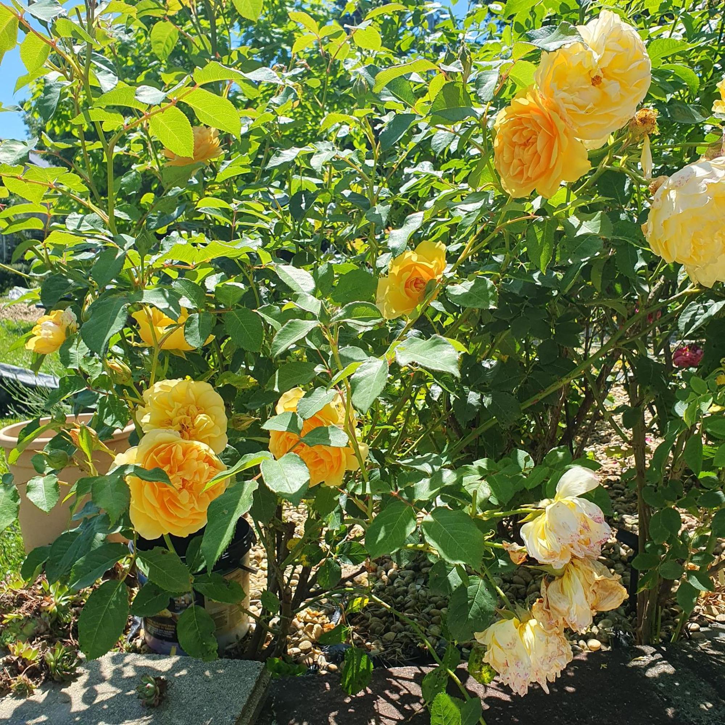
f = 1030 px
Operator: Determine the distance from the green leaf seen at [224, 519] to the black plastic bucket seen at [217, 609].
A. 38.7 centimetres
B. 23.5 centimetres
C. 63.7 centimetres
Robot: C.
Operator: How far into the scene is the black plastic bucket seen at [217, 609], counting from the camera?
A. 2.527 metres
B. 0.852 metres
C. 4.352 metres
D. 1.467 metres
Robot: D.
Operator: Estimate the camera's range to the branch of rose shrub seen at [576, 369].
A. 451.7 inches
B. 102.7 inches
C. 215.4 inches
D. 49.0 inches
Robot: D.
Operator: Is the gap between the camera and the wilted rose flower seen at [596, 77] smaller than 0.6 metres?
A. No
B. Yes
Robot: A.
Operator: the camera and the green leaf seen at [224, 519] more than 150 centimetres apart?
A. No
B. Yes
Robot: A.
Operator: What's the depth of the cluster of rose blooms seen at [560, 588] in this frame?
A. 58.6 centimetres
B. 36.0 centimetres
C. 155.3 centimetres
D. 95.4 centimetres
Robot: D.
